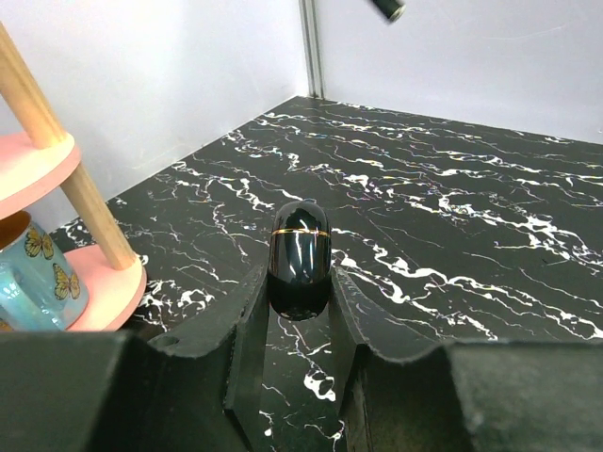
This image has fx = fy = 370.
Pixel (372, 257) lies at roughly 45.0 cm from the camera.
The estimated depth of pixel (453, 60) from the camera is 70.2 cm.
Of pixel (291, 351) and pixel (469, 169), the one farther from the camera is pixel (469, 169).
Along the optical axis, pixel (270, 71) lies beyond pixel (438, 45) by 13.7 cm.
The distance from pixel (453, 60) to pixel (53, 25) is 67.1 cm.
